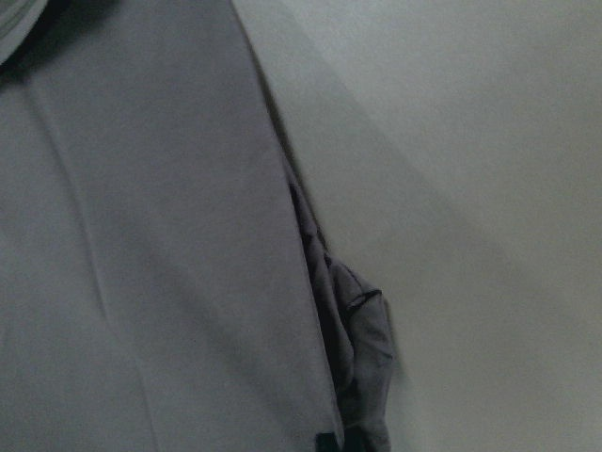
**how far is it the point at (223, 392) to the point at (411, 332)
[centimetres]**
approximately 9.5cm

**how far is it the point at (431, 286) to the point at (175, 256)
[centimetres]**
approximately 12.8cm

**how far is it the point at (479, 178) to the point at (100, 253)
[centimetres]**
approximately 20.0cm

